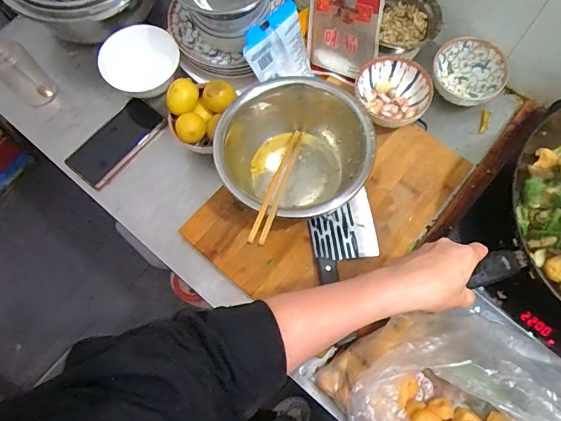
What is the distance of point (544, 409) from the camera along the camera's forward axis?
0.344 m

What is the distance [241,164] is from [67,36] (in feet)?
1.456

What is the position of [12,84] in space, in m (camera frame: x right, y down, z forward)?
(-0.436, -0.205, 0.704)

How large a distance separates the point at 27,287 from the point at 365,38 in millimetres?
1413

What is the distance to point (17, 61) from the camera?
2.166 ft

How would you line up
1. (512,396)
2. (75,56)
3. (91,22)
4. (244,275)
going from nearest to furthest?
(512,396) → (244,275) → (91,22) → (75,56)

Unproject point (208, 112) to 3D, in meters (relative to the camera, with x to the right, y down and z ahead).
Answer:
(-0.111, -0.150, 0.657)

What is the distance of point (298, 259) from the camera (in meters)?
0.607

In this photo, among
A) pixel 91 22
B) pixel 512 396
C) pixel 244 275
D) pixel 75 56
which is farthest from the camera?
pixel 75 56

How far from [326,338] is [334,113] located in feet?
1.201

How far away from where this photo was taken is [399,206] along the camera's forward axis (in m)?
0.629

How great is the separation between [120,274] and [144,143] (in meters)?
1.017

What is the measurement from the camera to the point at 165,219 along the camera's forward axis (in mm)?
683

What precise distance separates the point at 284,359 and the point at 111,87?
0.555 m

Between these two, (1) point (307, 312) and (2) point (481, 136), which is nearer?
(1) point (307, 312)

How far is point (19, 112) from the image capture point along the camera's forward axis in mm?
743

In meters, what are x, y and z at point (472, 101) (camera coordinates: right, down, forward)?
(0.318, -0.180, 0.688)

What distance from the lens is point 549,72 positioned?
0.647m

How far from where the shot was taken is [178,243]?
672 mm

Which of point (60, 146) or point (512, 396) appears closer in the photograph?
point (512, 396)

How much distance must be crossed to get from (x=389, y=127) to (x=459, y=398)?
1.285 feet

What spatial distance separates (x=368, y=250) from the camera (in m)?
0.609

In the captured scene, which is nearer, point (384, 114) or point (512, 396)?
point (512, 396)
